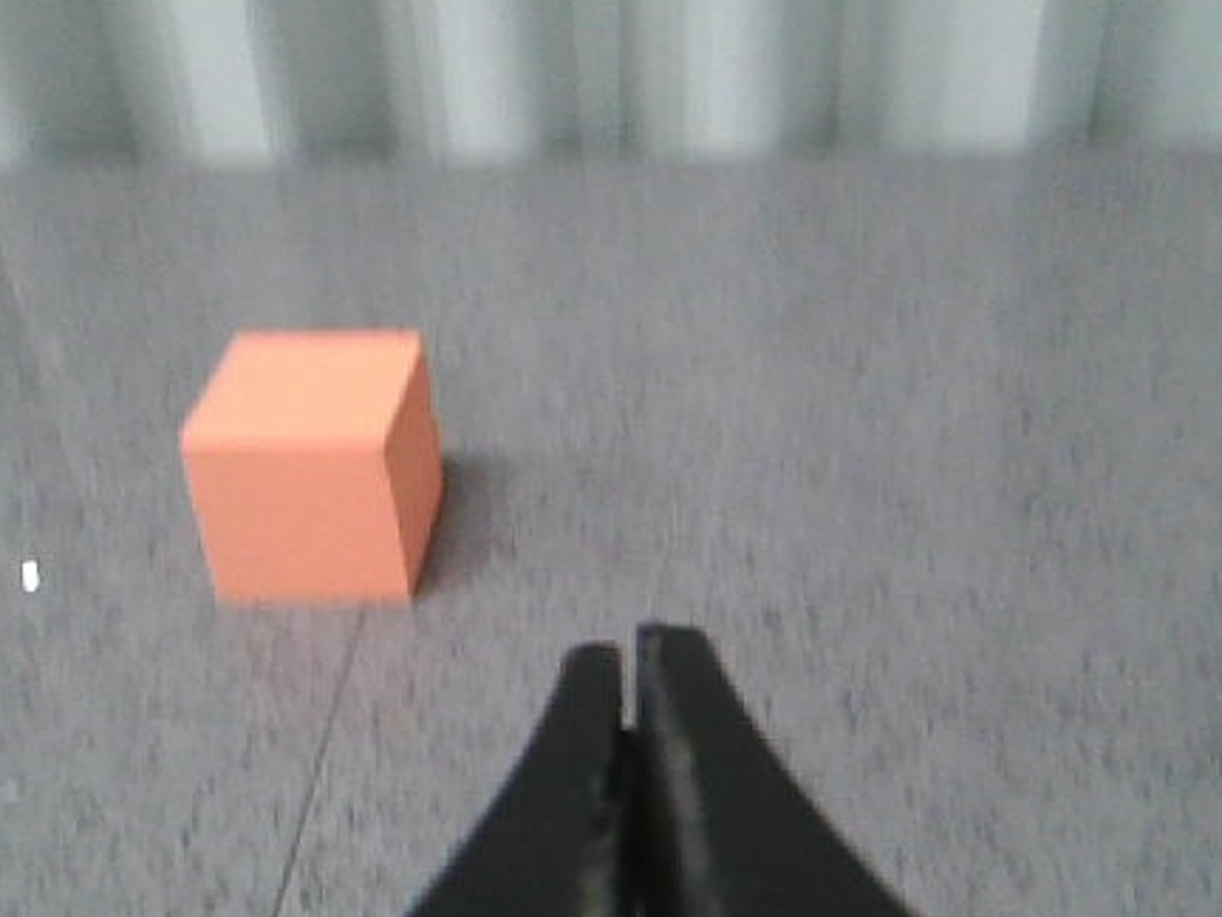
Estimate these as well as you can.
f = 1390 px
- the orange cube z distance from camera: 40.4 cm
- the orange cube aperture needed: 8.2 cm
